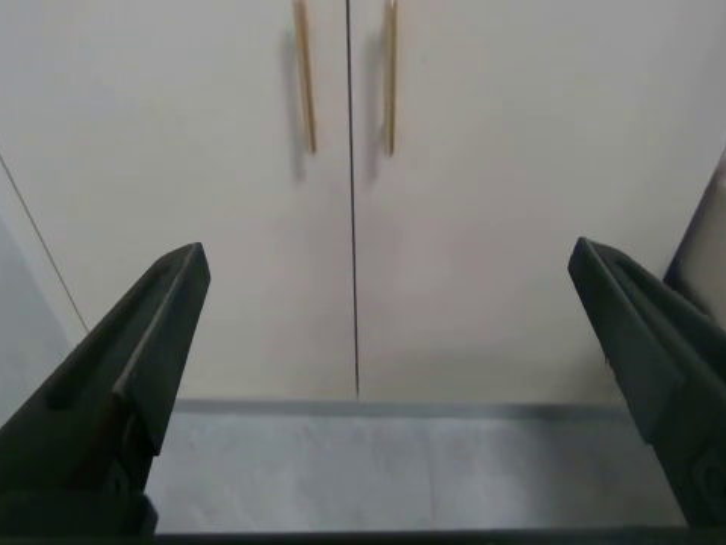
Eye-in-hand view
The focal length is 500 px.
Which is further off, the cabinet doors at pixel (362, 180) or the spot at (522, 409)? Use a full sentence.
In this photo, of the cabinet doors at pixel (362, 180) and the spot at (522, 409), the more distant one is the spot at (522, 409).
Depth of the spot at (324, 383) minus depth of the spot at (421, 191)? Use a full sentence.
In this image, the spot at (324, 383) is behind the spot at (421, 191) by roughly 22.6 centimetres.
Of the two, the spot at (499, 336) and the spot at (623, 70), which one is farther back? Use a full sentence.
Of the two, the spot at (499, 336) and the spot at (623, 70), the farther is the spot at (499, 336).
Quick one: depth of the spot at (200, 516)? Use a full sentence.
Looking through the camera, the spot at (200, 516) is about 77.5 centimetres away.
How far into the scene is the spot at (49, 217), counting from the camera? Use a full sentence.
As far as I can tell, the spot at (49, 217) is 58.8 centimetres from the camera.
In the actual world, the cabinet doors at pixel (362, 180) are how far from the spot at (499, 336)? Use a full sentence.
A straight line from the cabinet doors at pixel (362, 180) to the spot at (499, 336) would be 31.6 centimetres long.
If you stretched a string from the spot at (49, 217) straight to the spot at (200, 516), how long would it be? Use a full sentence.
The 3D distance between the spot at (49, 217) and the spot at (200, 516) comes to 50.3 centimetres.
